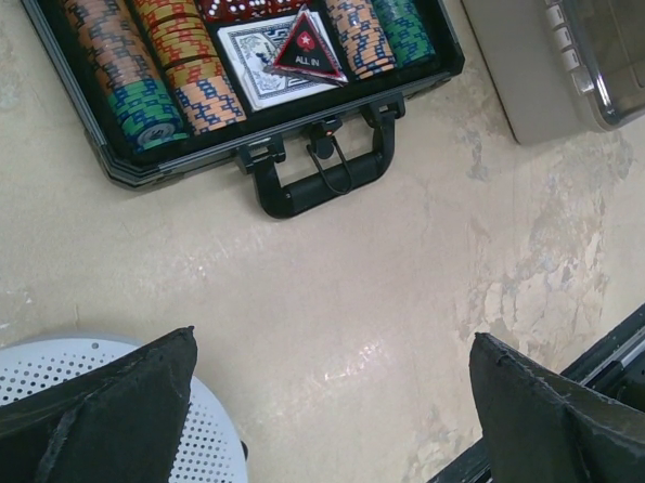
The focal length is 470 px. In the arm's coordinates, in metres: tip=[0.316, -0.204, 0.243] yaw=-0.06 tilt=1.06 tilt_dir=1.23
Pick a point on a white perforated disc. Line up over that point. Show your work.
White perforated disc: pixel (17, 370)
Going straight down, the gripper lands at: (209, 335)
Offset right in the picture ≈ -0.108 m
Offset up in the picture ≈ -0.019 m
Picture right, in the arm's axes = (cos(yaw), sin(yaw)) = (cos(-0.06), sin(-0.06)) = (0.998, -0.060)
Picture up, in the arm's axes = (-sin(yaw), cos(yaw)) = (0.060, 0.998)
Move = offset right × picture right + offset up × picture up = -0.108 × (0.998, -0.060) + (-0.019) × (0.060, 0.998) = (-0.109, -0.012) m
New position = tip + move = (0.316, -0.204) + (-0.109, -0.012) = (0.207, -0.216) m
Distance to move = √((-0.109)² + (-0.012)²) = 0.110 m
Lined up before moving (within 0.02 m)? 0.110 ≥ 0.02, so no
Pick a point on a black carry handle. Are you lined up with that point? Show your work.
Black carry handle: pixel (285, 200)
Going straight down, the gripper lands at: (209, 335)
Offset right in the picture ≈ 0.048 m
Offset up in the picture ≈ 0.105 m
Picture right, in the arm's axes = (cos(yaw), sin(yaw)) = (cos(-0.06), sin(-0.06)) = (0.998, -0.060)
Picture up, in the arm's axes = (-sin(yaw), cos(yaw)) = (0.060, 0.998)
Move = offset right × picture right + offset up × picture up = 0.048 × (0.998, -0.060) + 0.105 × (0.060, 0.998) = (0.054, 0.102) m
New position = tip + move = (0.316, -0.204) + (0.054, 0.102) = (0.370, -0.102) m
Distance to move = √(0.054² + 0.102²) = 0.115 m
Lined up (within 0.02 m)? 0.115 ≥ 0.02, so no
